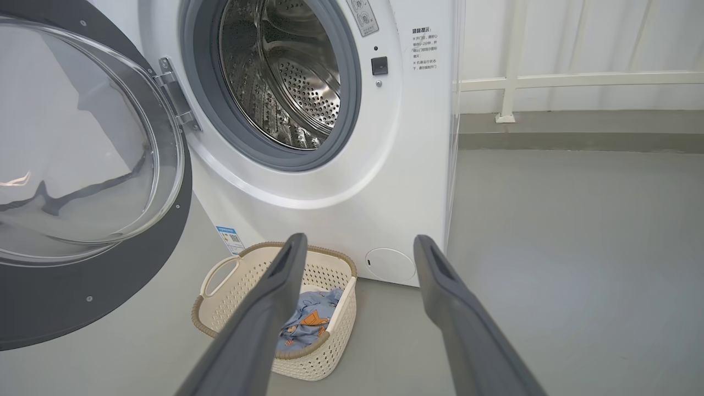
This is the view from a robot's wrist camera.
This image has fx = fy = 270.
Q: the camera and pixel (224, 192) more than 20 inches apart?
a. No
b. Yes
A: b
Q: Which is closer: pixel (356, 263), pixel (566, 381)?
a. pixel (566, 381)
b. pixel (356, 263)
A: a
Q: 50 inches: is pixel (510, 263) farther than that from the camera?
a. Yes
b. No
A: b
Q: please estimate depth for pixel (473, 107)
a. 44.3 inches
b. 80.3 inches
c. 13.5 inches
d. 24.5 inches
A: a
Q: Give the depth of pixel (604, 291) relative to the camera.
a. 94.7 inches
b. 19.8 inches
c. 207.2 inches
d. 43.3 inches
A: b
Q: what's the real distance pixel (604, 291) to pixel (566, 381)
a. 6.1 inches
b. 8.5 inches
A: b
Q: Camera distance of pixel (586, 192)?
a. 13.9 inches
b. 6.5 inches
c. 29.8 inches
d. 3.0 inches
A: c
